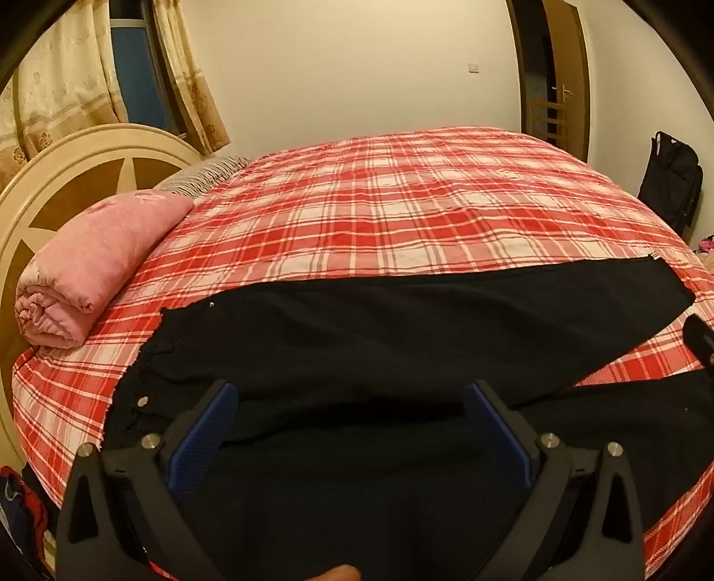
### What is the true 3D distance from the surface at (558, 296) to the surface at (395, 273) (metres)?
0.219m

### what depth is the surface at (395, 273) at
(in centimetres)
35.8cm

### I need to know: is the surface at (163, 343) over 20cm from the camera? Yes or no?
yes

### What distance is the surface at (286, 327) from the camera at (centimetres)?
29.3cm

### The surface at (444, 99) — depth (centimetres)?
161.1cm

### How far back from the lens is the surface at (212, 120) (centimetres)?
130.9cm

